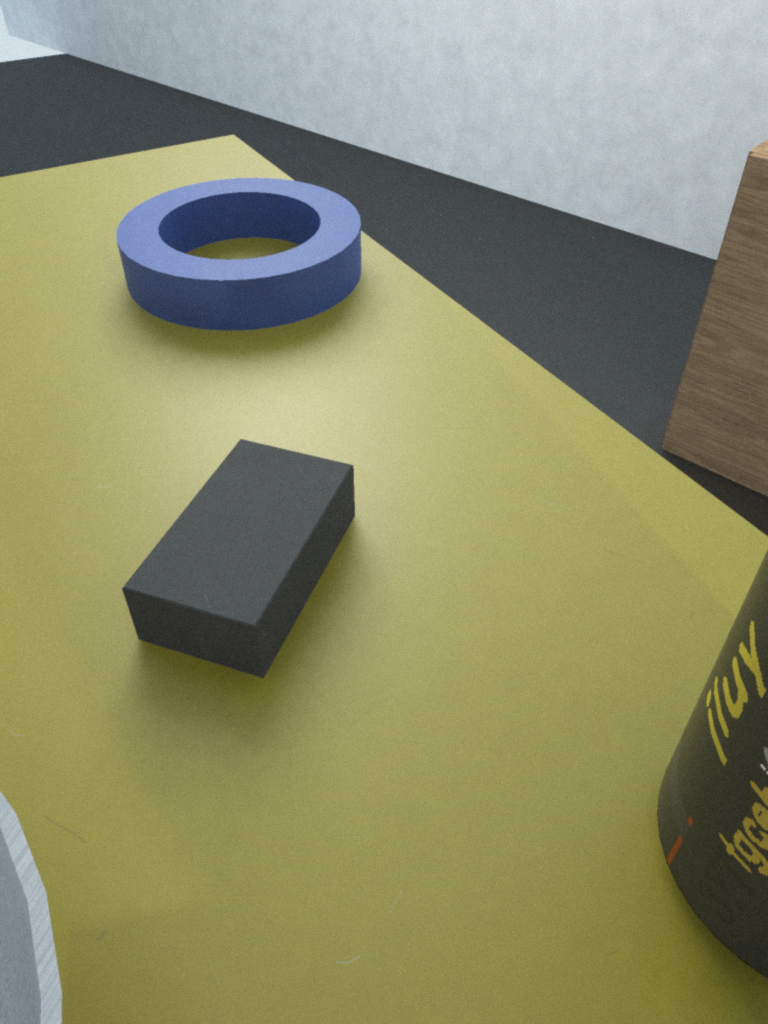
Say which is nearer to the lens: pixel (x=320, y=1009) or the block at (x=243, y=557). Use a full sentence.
Out of pixel (x=320, y=1009) and the block at (x=243, y=557), closest to the camera is pixel (x=320, y=1009).
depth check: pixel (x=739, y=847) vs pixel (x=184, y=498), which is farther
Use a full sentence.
Of pixel (x=739, y=847) and pixel (x=184, y=498), the more distant from the viewpoint is pixel (x=184, y=498).
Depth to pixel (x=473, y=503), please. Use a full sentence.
Pixel (x=473, y=503) sits 27.5cm from the camera.
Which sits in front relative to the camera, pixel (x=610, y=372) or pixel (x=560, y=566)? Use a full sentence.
Between pixel (x=610, y=372) and pixel (x=560, y=566), the one that comes first in depth is pixel (x=560, y=566).
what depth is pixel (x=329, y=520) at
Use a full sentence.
Relative to the camera, pixel (x=329, y=520) sits at a depth of 24.5cm.
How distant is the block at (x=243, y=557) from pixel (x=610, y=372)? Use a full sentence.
A straight line from pixel (x=610, y=372) to the block at (x=243, y=557) would be 179.8cm long.
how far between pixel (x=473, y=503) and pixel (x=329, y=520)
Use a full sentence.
Between pixel (x=473, y=503) and pixel (x=329, y=520), the distance is 5.6cm.
